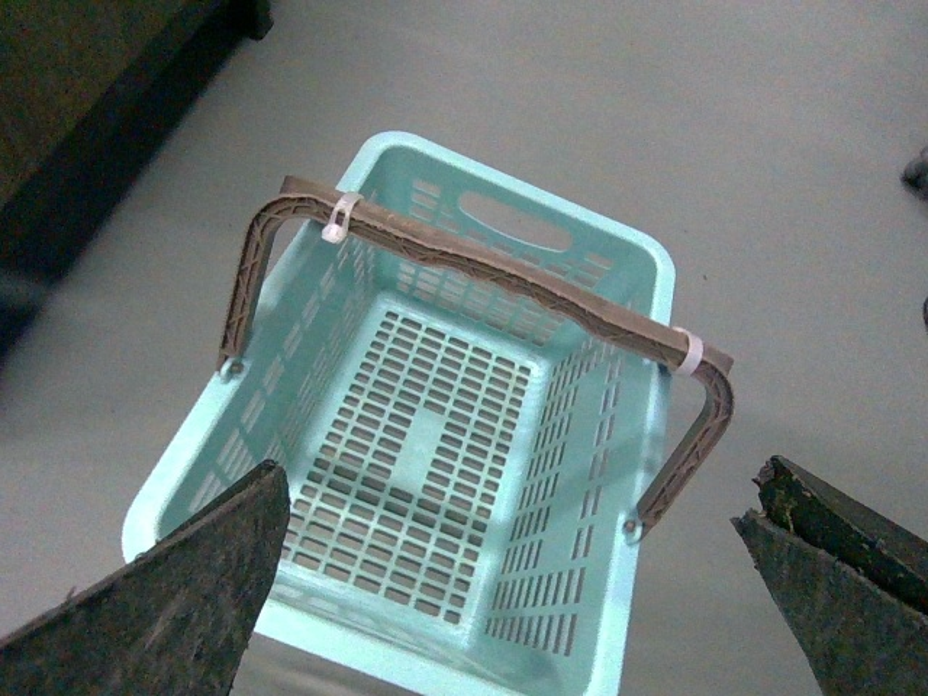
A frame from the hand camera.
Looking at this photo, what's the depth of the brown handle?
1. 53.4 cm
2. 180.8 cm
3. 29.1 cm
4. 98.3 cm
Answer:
3
